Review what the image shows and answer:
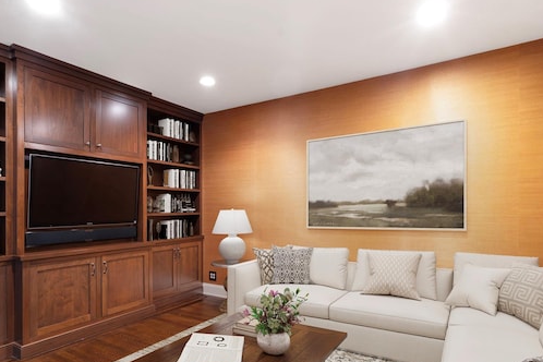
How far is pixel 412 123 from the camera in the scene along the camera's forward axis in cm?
349

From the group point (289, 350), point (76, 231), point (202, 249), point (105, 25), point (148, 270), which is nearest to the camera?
point (289, 350)

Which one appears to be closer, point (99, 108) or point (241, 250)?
point (99, 108)

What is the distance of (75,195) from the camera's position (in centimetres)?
321

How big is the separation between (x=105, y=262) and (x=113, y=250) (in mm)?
144

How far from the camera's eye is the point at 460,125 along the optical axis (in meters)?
3.26

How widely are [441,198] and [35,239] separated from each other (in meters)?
3.72

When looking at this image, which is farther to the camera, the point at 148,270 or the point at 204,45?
the point at 148,270

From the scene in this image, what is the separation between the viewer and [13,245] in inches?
107

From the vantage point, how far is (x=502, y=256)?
278 centimetres

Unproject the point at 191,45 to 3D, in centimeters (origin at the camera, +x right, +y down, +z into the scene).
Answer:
(-69, -115, 293)

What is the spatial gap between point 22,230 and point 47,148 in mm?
744

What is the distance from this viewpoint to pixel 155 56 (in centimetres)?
310

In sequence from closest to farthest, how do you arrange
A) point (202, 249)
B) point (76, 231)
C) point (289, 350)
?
point (289, 350) → point (76, 231) → point (202, 249)

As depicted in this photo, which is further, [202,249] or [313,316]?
[202,249]

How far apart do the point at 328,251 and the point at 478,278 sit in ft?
4.42

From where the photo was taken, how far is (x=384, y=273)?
301 cm

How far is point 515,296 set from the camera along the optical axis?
2323 millimetres

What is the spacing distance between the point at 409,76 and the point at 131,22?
262cm

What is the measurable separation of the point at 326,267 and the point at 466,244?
1.30 m

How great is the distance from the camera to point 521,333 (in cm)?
204

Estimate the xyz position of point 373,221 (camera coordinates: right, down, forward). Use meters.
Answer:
(1.08, 0.44, 3.63)

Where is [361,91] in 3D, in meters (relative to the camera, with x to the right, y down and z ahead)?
(0.98, -0.97, 3.80)
